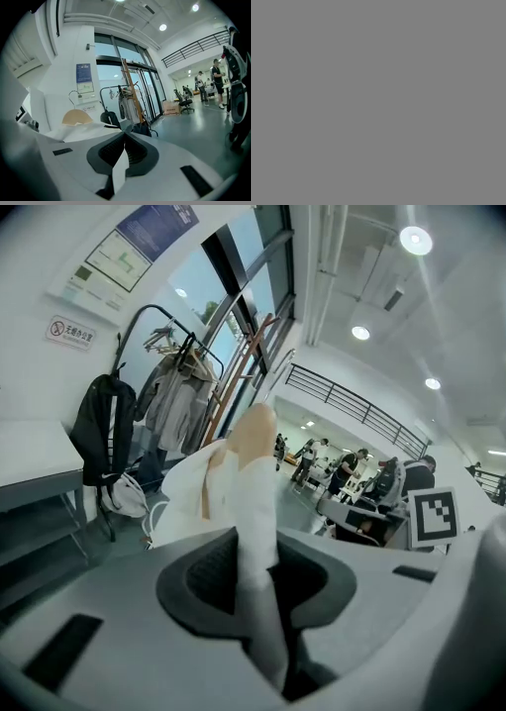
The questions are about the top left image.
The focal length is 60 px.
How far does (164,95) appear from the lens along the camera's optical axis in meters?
3.257

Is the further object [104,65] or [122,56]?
[122,56]

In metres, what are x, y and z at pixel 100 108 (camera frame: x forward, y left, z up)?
(1.049, 0.467, -0.136)

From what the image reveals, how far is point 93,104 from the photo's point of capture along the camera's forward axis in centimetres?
99.2

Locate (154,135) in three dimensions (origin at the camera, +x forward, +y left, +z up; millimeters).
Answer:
(1497, -857, -969)

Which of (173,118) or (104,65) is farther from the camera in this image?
(173,118)

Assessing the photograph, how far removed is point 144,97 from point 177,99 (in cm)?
231.6

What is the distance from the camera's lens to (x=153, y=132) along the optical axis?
1.601 metres

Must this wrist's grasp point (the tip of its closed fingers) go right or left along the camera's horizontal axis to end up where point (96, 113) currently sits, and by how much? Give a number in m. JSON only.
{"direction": "left", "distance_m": 0.520}

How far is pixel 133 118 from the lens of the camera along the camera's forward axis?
4.264 ft

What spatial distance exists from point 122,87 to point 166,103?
7.736 ft

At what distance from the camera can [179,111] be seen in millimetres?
2079

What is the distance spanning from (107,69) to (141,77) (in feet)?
4.432

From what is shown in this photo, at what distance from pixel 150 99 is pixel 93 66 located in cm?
226.0

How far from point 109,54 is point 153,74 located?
8.251 ft

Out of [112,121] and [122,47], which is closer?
[112,121]

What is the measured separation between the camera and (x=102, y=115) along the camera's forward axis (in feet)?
3.192

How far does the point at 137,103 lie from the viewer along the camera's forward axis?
0.752 meters

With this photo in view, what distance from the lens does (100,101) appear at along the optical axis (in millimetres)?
1065

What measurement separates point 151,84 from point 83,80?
277.1cm

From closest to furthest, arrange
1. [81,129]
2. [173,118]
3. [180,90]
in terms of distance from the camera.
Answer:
1. [81,129]
2. [173,118]
3. [180,90]

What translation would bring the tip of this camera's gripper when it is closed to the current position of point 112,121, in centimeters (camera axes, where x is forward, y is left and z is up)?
(84.6, 21.0, -28.0)

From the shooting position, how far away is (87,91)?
95.9 centimetres

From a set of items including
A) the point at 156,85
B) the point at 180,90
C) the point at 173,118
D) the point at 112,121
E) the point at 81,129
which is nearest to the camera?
the point at 81,129

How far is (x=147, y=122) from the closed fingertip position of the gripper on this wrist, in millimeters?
724

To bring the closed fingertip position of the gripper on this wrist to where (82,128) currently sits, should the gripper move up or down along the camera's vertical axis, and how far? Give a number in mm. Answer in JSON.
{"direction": "down", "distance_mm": 37}

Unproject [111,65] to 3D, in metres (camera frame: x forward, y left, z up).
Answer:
(1.734, 0.462, 1.185)
